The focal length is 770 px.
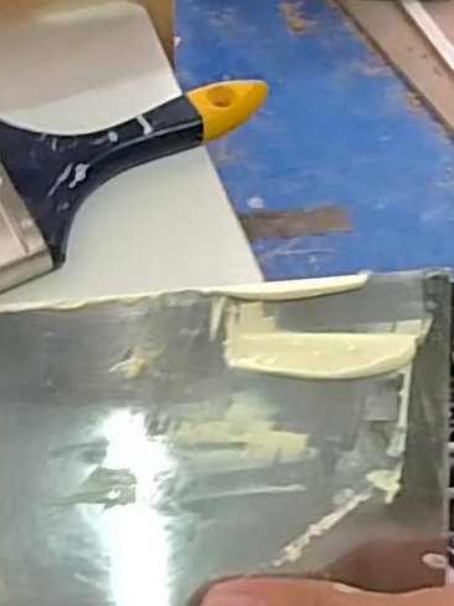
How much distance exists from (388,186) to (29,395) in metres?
1.337

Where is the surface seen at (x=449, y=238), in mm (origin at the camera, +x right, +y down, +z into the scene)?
(395, -119, 1408)

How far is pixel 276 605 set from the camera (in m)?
0.202

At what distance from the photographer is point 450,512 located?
0.438 m

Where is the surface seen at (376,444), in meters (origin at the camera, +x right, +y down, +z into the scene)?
(0.040, 0.038, 0.223)

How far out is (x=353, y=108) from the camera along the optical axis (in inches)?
61.19

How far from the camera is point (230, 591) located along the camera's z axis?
20.3 centimetres

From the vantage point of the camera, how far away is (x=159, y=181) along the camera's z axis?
38.4cm

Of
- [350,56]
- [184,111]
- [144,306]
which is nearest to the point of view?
[144,306]

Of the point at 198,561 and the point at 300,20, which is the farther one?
the point at 300,20

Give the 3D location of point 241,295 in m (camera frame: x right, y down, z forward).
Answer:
(0.004, -0.002, 0.212)

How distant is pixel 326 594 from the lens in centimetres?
20.5

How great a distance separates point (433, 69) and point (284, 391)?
155.2 cm

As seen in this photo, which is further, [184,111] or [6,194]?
[184,111]

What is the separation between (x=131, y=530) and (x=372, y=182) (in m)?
1.327

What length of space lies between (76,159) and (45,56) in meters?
0.109

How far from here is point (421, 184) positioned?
1.462 metres

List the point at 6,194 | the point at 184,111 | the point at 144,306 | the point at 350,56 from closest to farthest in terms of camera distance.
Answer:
the point at 144,306
the point at 6,194
the point at 184,111
the point at 350,56

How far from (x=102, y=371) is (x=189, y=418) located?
0.026 metres

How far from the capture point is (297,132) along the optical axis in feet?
4.924

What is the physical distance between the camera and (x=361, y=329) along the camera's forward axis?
0.733 ft

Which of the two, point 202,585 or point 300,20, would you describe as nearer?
point 202,585

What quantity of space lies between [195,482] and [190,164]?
0.216m
